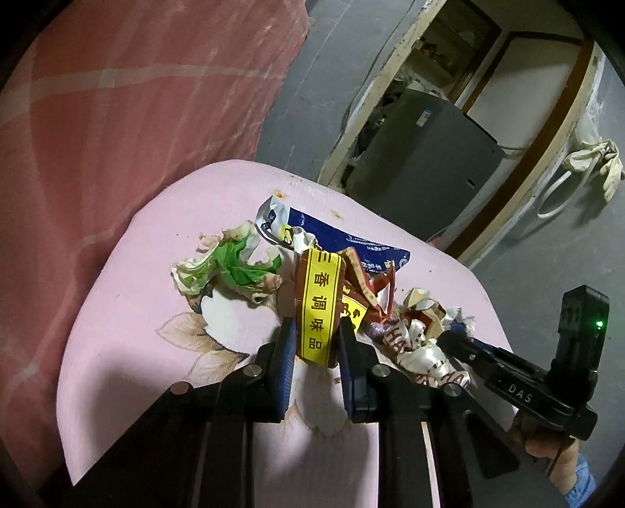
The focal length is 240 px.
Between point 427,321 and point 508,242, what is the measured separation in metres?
0.988

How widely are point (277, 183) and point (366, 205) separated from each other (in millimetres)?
1058

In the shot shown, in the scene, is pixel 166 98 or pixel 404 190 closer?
pixel 166 98

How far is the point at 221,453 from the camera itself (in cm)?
4.2

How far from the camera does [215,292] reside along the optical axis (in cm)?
12.3

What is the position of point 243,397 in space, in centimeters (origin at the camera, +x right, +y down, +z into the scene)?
(-2.2, 4.1, 6.3)

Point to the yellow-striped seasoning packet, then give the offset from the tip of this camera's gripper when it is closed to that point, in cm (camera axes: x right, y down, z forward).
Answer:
(318, 308), offset (0.3, -1.3, -1.5)

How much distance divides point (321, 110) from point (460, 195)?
933 mm

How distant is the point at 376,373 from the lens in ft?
0.245

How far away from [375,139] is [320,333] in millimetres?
1492

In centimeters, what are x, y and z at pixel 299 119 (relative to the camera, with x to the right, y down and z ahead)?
(-3.7, -38.0, 55.0)

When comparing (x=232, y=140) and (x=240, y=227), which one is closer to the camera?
(x=240, y=227)

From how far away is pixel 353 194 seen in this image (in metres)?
1.413

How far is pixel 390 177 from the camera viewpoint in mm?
1068

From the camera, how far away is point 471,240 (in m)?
0.884

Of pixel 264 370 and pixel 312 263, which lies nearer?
pixel 264 370

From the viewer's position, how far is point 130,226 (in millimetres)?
134

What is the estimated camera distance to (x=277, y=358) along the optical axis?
8.4cm
